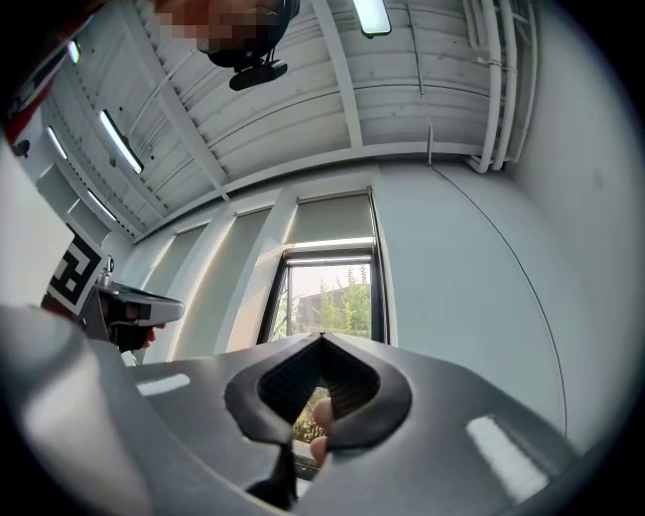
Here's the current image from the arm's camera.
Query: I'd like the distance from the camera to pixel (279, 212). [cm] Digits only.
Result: 118.9
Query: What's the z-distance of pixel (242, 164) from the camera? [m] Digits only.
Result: 1.548
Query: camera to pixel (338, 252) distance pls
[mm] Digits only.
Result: 1094
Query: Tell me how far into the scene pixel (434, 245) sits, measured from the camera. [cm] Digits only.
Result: 65.1
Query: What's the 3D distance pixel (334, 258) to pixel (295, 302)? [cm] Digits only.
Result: 47.6
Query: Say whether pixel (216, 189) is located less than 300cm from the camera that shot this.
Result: Yes.
